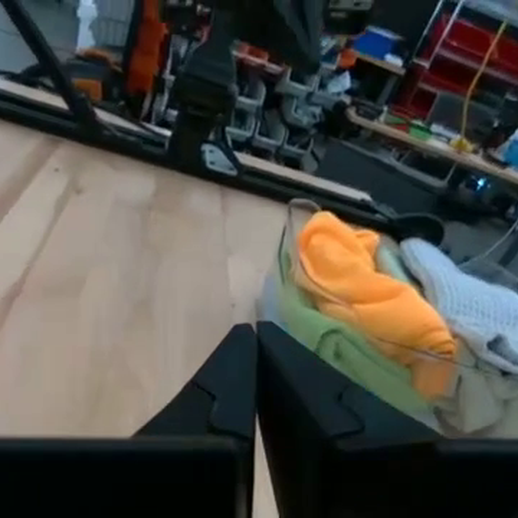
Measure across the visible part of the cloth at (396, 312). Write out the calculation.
Real span ≈ 15.7 cm
Edge pixels: (300, 233), (452, 358)
Span in pixels = sqrt((452 - 300)^2 + (358 - 233)^2) = 197 px
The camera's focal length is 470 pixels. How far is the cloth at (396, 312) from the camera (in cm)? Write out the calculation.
Distance = focal length * real span / span in pixels = 470 * 15.7 / 197 = 37.5 cm
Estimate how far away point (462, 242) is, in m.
3.054
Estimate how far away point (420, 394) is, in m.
0.356
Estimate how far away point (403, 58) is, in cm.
357.6
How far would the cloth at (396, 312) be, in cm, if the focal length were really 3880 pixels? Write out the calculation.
Distance = focal length * real span / span in pixels = 3880 * 15.7 / 197 = 309.2 cm
